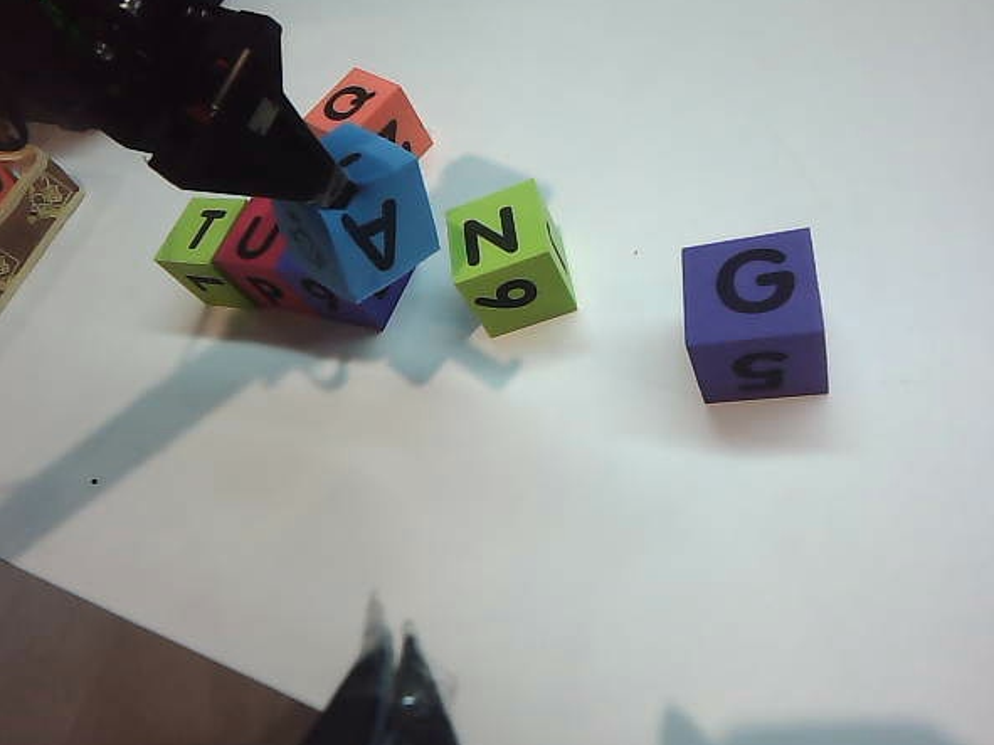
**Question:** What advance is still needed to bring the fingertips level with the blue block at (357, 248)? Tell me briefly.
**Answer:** 9.2 inches in the pointing direction.

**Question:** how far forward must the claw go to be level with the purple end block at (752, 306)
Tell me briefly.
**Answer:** Approximately 8.1 inches.

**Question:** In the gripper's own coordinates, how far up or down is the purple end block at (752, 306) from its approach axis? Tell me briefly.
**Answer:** Move the gripper 2.4 inches down.

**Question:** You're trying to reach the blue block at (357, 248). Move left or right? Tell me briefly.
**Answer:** My answer: left.

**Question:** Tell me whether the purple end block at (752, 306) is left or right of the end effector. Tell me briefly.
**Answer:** Right, as far as I can tell.

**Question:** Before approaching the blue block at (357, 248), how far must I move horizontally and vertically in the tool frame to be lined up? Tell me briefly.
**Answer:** Shift 1.6 inches left and 2.0 inches down.

